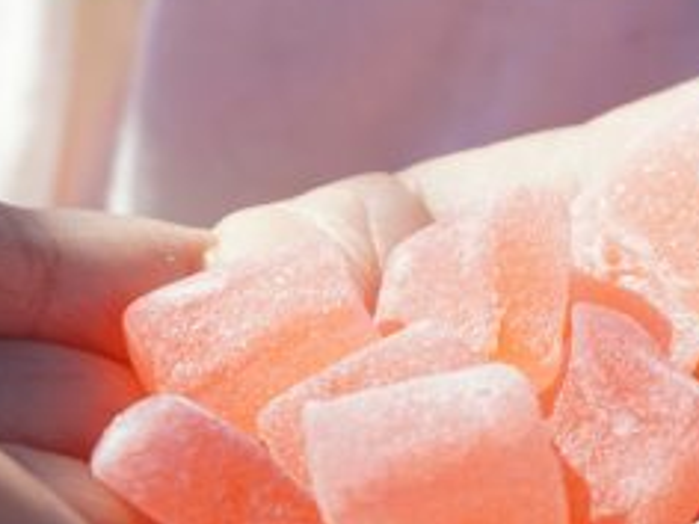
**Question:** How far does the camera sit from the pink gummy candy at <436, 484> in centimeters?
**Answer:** 26.5

